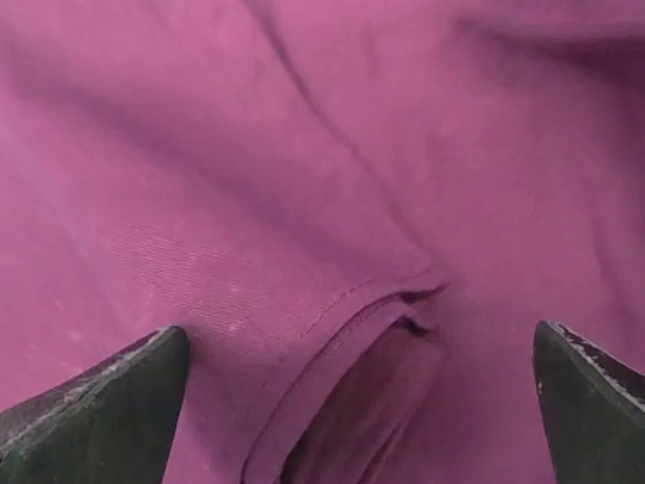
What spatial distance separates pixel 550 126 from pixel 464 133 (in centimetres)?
2.7

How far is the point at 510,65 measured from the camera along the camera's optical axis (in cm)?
20.0

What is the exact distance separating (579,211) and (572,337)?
7.7 cm

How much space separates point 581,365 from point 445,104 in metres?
0.11

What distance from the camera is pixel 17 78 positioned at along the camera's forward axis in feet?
0.61

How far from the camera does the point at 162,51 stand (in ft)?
0.63

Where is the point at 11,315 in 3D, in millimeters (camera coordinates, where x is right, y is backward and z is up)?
(-86, -195, -20)

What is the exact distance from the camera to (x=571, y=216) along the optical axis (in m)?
0.19

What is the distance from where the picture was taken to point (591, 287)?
18.9 cm

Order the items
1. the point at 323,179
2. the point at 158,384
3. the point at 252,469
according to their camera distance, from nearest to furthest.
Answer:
the point at 158,384 → the point at 252,469 → the point at 323,179

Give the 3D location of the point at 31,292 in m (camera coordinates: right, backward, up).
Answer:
(-0.080, -0.194, -0.014)

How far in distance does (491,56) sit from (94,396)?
0.15 meters

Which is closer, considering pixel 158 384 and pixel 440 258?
pixel 158 384

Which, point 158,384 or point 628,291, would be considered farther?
point 628,291

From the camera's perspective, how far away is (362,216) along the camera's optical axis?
184 mm

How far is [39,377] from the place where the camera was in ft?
0.63

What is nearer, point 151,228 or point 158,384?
point 158,384

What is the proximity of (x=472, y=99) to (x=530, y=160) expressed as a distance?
0.03 metres

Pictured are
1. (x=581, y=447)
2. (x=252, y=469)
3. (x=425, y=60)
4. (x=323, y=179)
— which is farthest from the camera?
(x=425, y=60)

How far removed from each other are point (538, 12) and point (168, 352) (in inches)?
5.63

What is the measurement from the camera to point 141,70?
0.620 feet

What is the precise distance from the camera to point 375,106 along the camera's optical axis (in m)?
0.20

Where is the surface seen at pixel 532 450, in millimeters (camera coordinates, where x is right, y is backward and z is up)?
(60, -184, -59)
